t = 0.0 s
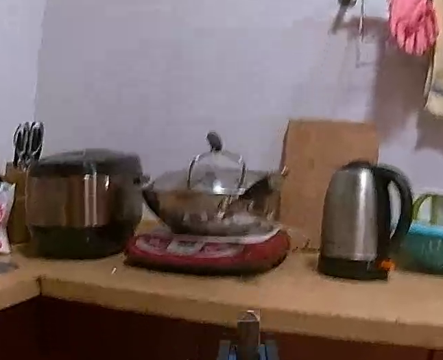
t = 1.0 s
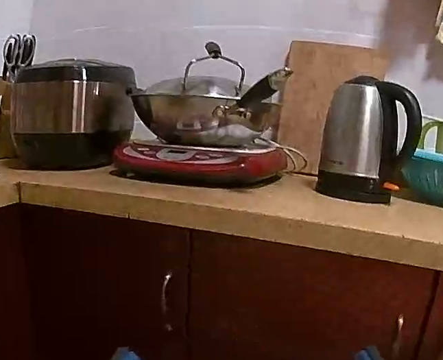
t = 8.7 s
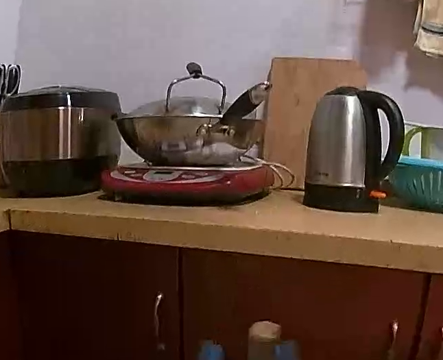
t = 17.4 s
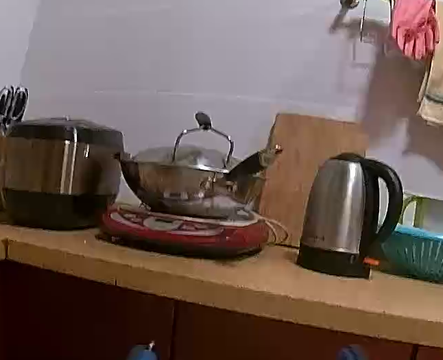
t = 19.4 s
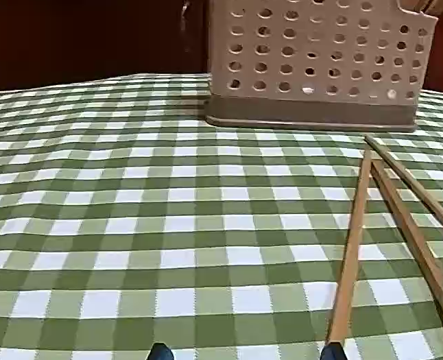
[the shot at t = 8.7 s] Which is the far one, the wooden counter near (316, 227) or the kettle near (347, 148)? The kettle.
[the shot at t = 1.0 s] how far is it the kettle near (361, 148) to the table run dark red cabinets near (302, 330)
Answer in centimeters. 34cm.
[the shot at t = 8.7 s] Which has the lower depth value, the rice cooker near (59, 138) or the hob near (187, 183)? The hob.
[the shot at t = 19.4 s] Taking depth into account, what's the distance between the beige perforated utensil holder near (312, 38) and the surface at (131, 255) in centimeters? 21cm.
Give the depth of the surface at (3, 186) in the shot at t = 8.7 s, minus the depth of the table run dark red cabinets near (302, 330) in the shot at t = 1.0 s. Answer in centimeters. 44cm.
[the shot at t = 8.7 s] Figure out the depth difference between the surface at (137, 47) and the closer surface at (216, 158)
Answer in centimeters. 42cm.
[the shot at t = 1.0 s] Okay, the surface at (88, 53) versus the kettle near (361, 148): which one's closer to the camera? The kettle near (361, 148).
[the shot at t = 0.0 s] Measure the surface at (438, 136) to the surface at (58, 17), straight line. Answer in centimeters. 139cm.
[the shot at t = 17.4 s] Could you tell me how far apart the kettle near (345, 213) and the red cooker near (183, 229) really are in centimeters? 30cm.
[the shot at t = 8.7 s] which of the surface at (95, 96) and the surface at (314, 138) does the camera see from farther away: The surface at (95, 96).
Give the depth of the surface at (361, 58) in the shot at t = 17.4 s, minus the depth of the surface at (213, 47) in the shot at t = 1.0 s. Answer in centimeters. 30cm.
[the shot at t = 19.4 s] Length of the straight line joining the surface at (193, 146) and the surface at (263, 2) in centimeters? 12cm.
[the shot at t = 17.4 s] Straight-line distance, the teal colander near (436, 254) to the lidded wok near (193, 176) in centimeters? 51cm.
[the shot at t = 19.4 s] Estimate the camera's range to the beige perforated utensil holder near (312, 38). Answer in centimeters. 30cm.
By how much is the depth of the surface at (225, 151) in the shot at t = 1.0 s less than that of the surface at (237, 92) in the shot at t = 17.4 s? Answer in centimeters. 42cm.
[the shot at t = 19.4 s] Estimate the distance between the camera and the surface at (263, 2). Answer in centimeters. 28cm.
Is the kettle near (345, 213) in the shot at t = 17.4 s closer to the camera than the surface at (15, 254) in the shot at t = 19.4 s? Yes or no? No.
